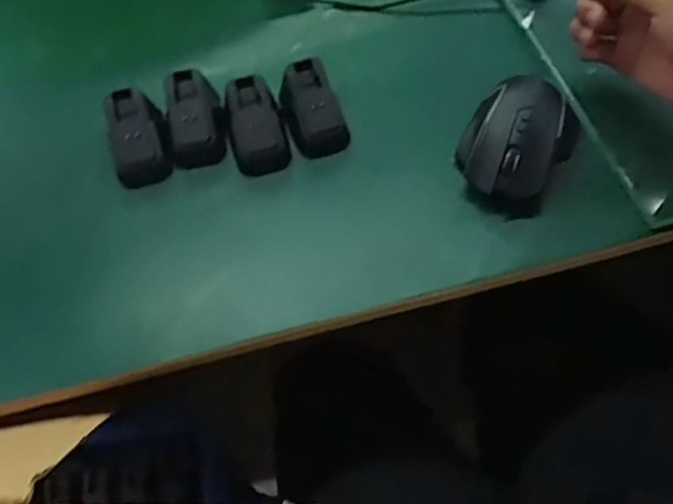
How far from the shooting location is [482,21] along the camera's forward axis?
566 millimetres

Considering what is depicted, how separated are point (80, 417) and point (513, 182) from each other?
33.9 cm

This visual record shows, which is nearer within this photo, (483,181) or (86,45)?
(483,181)

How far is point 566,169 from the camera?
1.487 feet

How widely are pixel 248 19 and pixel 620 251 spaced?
406 millimetres

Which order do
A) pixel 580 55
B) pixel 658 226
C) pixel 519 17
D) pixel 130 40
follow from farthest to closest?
pixel 130 40, pixel 519 17, pixel 580 55, pixel 658 226

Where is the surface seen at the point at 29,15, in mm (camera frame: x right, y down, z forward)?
(-342, -264, 710)

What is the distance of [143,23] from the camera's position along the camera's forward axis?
68.9 cm

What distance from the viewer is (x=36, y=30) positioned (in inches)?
28.29

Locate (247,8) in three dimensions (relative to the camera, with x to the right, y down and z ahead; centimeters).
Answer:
(-8.7, -23.7, 61.8)

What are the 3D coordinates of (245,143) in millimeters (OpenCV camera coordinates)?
(-68, -81, 475)

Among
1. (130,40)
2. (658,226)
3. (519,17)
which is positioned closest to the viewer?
(658,226)

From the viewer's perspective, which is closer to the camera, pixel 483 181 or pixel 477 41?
pixel 483 181

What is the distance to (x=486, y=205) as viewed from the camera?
0.463 metres

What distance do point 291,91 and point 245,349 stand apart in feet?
0.648

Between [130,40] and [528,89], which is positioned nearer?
[528,89]

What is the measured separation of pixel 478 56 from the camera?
56.1 cm

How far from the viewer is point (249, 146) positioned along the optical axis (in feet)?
1.554

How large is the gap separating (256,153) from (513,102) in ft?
0.628

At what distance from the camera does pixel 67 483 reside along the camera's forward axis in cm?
75.0

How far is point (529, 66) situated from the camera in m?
0.532

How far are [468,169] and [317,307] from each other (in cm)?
22.5

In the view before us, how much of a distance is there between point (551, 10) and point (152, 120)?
337mm
